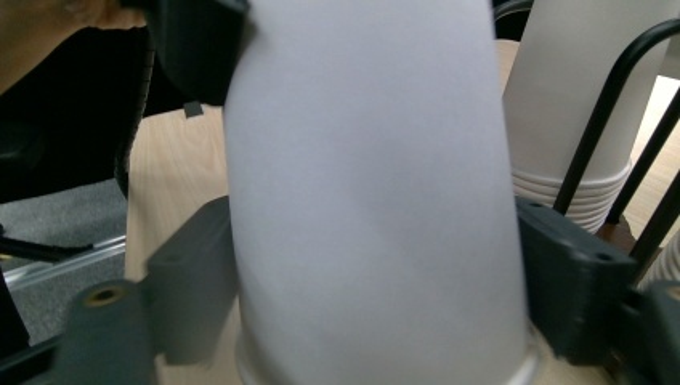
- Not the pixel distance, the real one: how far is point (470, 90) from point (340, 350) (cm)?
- My estimate is 5.4 centimetres.
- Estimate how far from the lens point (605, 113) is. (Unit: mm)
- Maybe 138 millimetres.
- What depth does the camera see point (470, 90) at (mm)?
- Somewhere near 65 millimetres.
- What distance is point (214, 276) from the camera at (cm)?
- Somewhere near 7.4 centimetres.
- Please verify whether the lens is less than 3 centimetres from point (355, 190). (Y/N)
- N
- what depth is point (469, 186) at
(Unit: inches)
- 2.6 inches.
